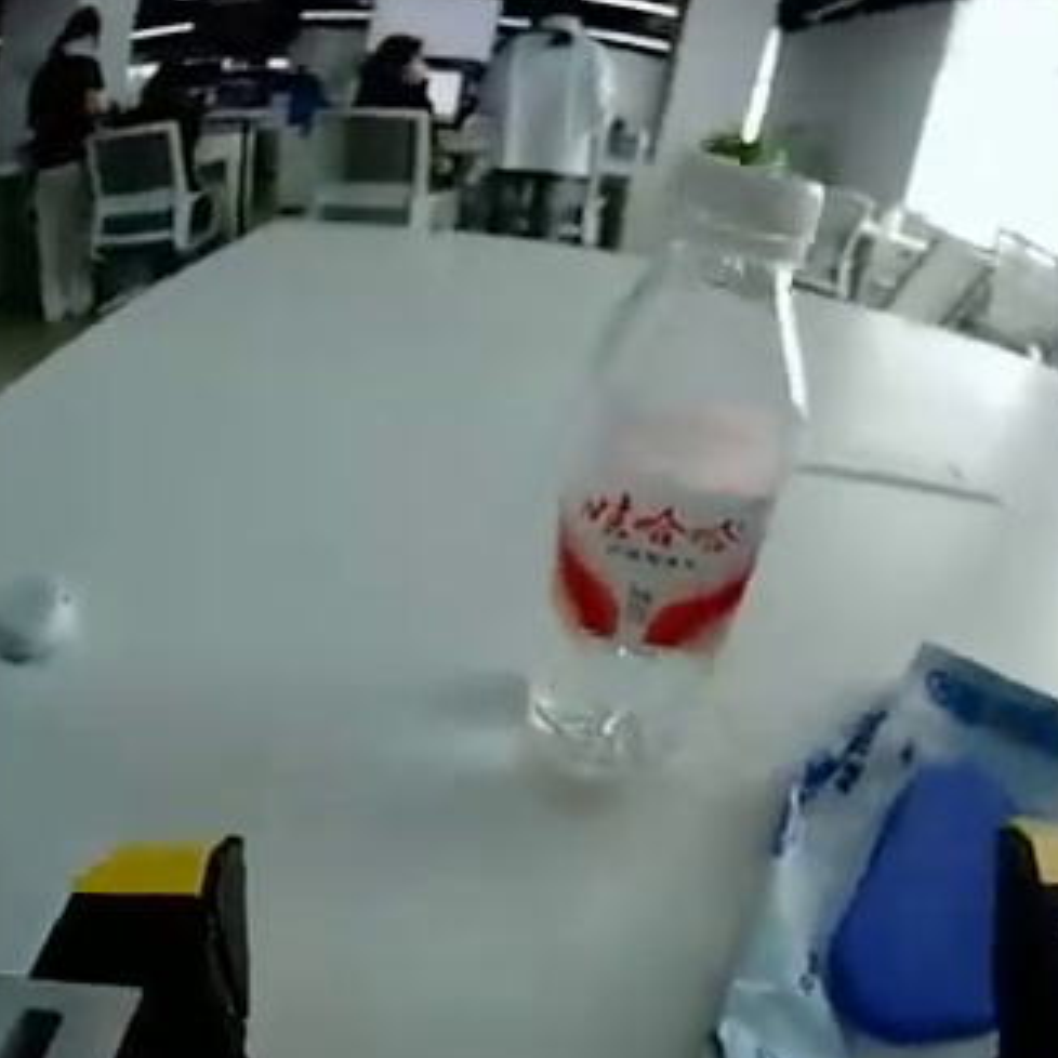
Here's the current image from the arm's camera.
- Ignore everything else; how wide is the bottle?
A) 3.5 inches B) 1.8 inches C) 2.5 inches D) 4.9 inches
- B) 1.8 inches
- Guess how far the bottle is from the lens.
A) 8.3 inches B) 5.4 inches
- B) 5.4 inches
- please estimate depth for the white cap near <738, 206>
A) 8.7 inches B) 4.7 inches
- B) 4.7 inches
